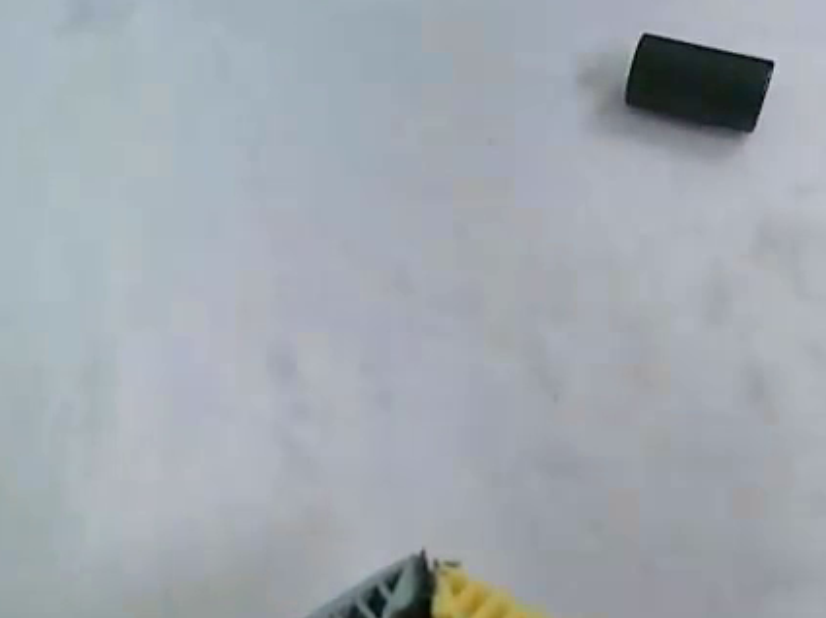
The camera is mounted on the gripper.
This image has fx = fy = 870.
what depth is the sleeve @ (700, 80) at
0.21 m
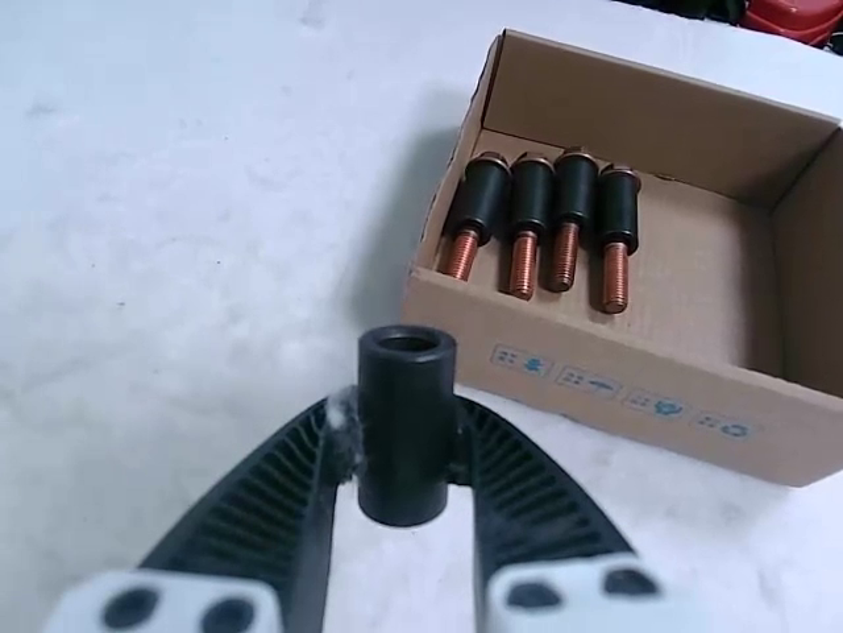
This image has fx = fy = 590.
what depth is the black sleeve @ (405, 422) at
0.12 m
